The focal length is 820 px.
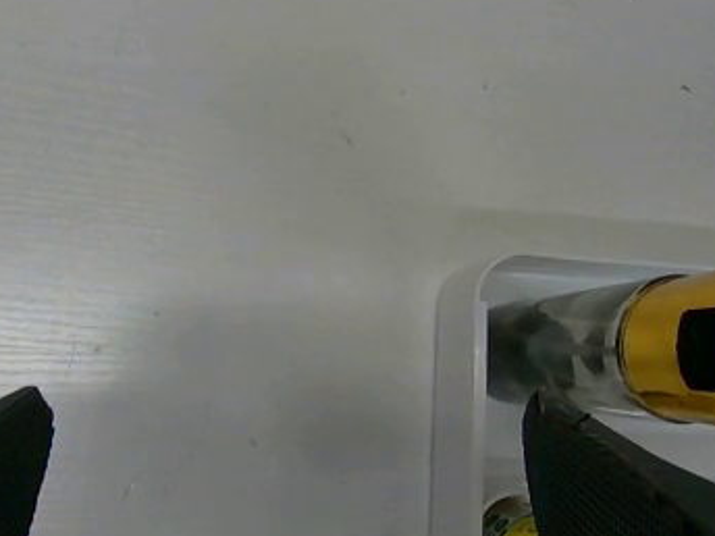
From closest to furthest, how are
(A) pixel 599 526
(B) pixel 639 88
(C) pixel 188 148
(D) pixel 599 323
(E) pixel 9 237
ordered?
(A) pixel 599 526
(D) pixel 599 323
(E) pixel 9 237
(C) pixel 188 148
(B) pixel 639 88

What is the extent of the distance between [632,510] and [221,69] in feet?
0.871

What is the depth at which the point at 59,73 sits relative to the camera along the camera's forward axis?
30.7 centimetres

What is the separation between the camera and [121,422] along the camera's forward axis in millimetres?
298

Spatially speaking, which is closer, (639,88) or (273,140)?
(273,140)

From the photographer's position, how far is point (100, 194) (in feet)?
1.003

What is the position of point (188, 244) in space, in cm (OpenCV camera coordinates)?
(-6.5, -0.9, 31.2)

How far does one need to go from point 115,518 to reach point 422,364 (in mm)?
133

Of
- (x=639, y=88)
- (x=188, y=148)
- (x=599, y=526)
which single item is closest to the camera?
(x=599, y=526)

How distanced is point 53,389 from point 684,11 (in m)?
0.316

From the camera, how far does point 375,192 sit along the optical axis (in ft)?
1.092

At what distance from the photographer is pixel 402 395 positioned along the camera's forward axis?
326 millimetres

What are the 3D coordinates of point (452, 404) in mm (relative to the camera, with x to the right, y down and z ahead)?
(36, 53, 316)

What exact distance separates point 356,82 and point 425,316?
9.9 cm

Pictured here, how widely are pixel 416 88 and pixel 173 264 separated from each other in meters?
0.124

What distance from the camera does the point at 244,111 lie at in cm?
32.3

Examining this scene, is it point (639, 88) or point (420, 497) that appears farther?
point (639, 88)

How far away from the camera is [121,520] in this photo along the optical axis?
0.294 m

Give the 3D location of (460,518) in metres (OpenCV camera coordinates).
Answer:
(0.037, 0.092, 0.296)

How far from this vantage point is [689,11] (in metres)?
0.379

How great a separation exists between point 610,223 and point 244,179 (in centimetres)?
15.8

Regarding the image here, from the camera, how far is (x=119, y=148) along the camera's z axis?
0.309 meters

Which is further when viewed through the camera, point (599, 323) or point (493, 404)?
point (493, 404)
